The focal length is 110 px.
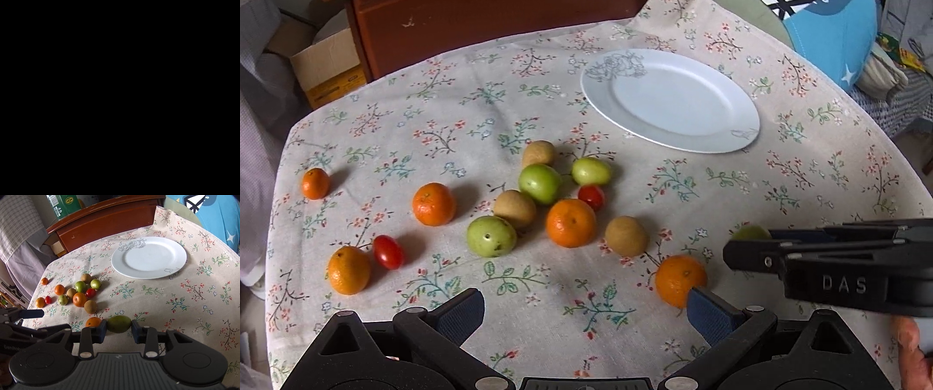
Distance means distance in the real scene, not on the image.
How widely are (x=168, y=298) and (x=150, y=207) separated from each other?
36.8 centimetres

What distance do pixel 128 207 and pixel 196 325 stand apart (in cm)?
42.6

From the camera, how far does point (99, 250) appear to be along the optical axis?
0.383m

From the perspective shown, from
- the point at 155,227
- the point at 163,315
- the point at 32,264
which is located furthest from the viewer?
the point at 32,264

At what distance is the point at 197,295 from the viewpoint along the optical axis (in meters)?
0.176

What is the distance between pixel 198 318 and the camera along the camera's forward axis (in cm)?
15.1

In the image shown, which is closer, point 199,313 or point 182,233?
point 199,313

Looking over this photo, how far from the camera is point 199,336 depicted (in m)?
0.133

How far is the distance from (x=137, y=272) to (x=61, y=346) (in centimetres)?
21.7

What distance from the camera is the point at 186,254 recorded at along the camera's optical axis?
9.23 inches

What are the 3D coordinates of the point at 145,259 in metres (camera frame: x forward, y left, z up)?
(0.279, -0.071, 0.098)

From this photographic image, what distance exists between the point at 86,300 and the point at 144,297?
4.84 inches

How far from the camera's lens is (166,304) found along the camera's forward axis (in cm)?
18.7

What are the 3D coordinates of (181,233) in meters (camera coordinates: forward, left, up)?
(0.260, -0.191, 0.189)

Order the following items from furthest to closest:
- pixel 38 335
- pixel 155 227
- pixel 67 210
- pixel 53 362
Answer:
pixel 155 227 → pixel 67 210 → pixel 38 335 → pixel 53 362

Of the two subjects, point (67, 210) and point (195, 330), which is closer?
point (195, 330)

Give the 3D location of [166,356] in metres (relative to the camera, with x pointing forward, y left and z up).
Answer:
(0.053, -0.027, -0.034)

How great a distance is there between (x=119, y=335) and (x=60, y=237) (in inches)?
18.13

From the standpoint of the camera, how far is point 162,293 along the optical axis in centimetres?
20.5

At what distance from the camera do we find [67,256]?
44.3 cm

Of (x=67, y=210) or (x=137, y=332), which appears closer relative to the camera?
(x=137, y=332)

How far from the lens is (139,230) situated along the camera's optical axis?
15.19 inches

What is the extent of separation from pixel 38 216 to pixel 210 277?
95.1cm
